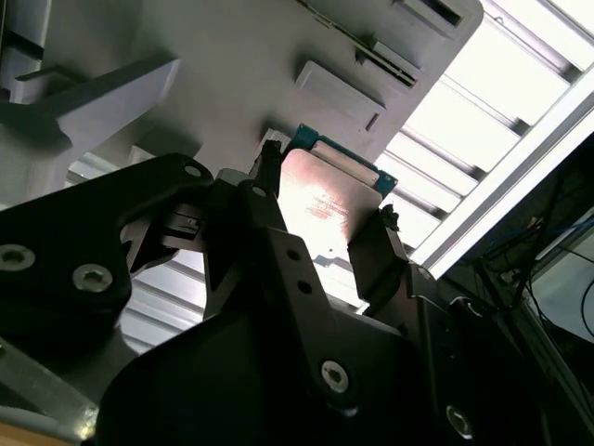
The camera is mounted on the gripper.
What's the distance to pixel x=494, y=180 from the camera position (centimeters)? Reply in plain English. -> The estimated depth of pixel x=494, y=180 from the camera is 26.6 centimeters.
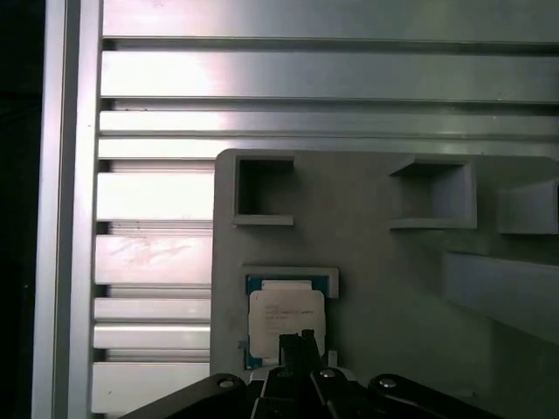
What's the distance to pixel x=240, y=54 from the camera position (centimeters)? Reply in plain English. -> The estimated depth of pixel x=240, y=54 from the camera is 22.5 centimeters.
